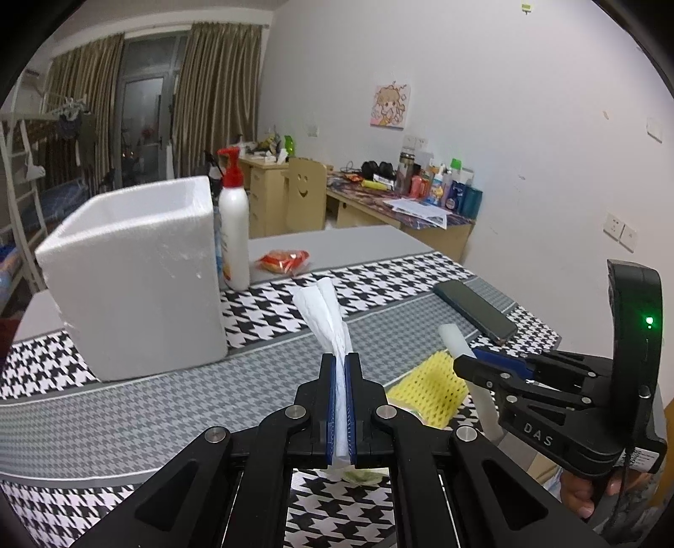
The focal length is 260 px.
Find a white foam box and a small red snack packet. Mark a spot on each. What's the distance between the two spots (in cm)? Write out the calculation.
White foam box: pixel (129, 271), depth ≈ 15.2 cm
Small red snack packet: pixel (282, 261), depth ≈ 40.8 cm
Offset in the image plane ≈ 7.7 cm
Depth offset = 40.8 - 15.2 = 25.6 cm
Total distance = √(offset in the image plane² + depth offset²) = √(7.7² + 25.6²) = 26.7 cm
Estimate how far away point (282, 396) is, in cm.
23.1
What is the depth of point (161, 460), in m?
0.145
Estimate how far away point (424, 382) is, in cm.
25.3
